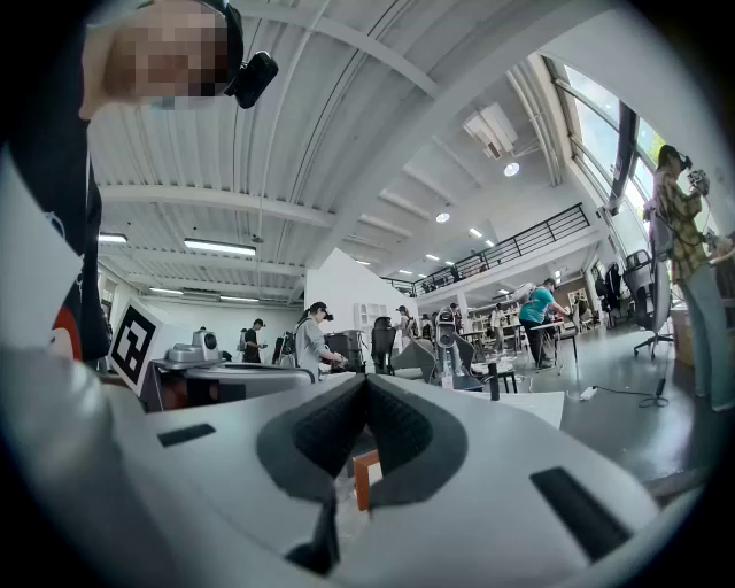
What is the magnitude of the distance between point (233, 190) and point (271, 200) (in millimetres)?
488

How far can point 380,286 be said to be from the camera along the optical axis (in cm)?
536.5

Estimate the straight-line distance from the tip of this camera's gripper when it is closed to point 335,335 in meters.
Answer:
3.157

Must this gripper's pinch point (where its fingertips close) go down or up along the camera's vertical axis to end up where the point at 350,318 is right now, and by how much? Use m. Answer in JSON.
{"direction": "down", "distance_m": 0.650}

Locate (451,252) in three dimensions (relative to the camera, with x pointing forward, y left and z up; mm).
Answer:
(8160, -4327, 1972)

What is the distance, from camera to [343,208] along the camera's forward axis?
2093 millimetres

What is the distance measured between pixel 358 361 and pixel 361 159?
8.174ft

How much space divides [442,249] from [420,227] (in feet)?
4.970

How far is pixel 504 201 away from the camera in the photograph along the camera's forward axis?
4.834 meters

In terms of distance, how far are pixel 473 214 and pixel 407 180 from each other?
3.008m

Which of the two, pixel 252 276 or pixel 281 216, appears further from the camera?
pixel 252 276

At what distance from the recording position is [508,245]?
4.841 meters

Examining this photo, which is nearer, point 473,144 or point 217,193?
point 217,193

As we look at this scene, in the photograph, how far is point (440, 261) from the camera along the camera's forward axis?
882.6 cm

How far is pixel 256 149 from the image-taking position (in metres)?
1.236

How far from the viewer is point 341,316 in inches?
165.29

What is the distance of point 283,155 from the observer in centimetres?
137.7

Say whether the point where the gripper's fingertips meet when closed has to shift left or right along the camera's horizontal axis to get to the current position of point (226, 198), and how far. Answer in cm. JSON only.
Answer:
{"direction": "left", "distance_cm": 163.1}

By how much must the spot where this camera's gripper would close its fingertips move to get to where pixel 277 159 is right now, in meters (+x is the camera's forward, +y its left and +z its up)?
(1.293, 0.898, 1.397)

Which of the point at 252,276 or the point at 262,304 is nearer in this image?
the point at 252,276

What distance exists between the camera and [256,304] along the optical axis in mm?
4447

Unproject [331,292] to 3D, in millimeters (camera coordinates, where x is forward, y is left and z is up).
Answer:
(4121, 843, -31)

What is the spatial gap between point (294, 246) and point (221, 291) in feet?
9.769

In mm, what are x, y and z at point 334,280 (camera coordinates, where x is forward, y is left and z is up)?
(4406, 812, 263)

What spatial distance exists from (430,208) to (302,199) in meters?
6.338

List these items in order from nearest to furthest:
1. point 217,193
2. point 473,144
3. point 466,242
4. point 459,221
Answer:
point 217,193 < point 473,144 < point 459,221 < point 466,242

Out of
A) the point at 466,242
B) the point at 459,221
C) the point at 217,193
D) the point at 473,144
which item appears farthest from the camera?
the point at 466,242
